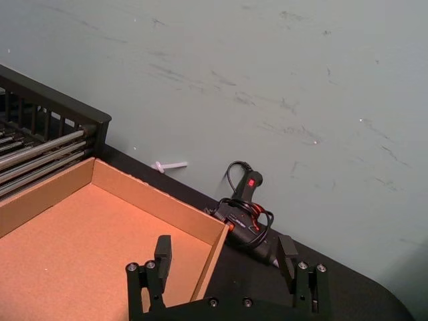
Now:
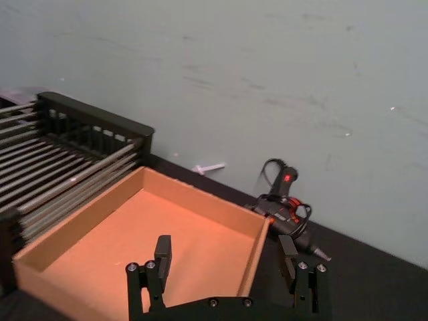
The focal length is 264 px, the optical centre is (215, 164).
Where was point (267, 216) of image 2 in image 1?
[227, 222]
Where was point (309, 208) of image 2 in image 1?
[271, 216]
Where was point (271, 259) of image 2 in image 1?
[228, 268]
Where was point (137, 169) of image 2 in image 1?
[86, 160]
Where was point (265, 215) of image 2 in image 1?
[225, 221]
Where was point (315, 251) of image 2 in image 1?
[274, 261]
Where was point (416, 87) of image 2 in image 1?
[384, 102]
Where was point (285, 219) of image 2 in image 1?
[246, 226]
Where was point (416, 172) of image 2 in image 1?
[376, 187]
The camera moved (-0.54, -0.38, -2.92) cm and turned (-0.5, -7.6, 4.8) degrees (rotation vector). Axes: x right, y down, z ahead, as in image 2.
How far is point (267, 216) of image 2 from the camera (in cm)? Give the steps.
In image 1: (227, 222)
Lens distortion: small
With the camera's turn undone = (227, 222) rotated by (0.5, 7.6, -4.8) degrees = (267, 218)
Shift in y = 218 - 216 = 2 px, too small to triangulate
Estimated depth ≈ 36.8 cm
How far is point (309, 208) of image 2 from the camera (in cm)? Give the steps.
In image 1: (271, 216)
Lens distortion: small
With the camera's turn undone = (271, 216) rotated by (0.5, 7.6, -4.8) degrees = (313, 209)
Shift in x = 313 - 309 = 4 px, too small to triangulate
Estimated depth ≈ 38.1 cm
